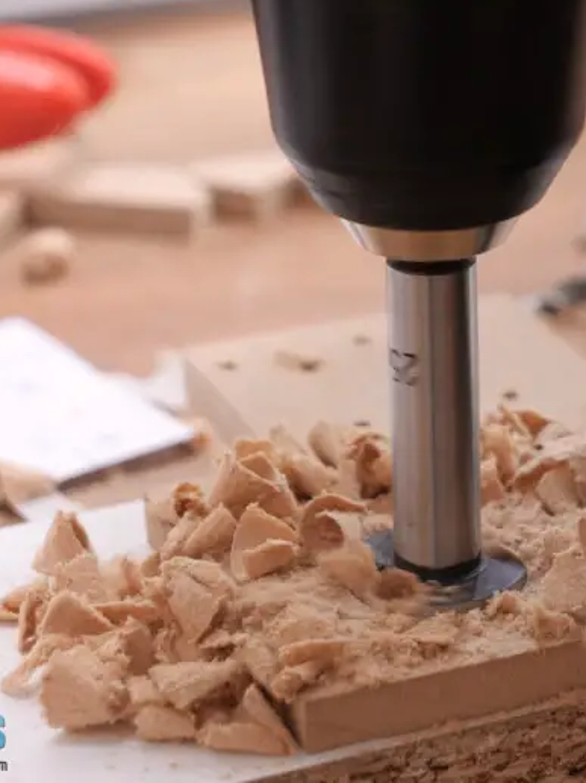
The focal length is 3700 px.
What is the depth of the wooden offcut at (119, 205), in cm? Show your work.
Endpoints: (28, 192), (212, 204)
Real size ~ 3.3 cm
Size in pixels = sqrt((212 - 28)**2 + (204 - 192)**2) = 184 px
Distance from the camera = focal length * real size / size in pixels = 3700 * 3.3 / 184 = 66.4 cm
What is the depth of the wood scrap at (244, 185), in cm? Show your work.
Endpoints: (189, 167), (300, 191)
Real size ~ 2.1 cm
Size in pixels = sqrt((300 - 189)**2 + (191 - 167)**2) = 114 px
Distance from the camera = focal length * real size / size in pixels = 3700 * 2.1 / 114 = 68.2 cm
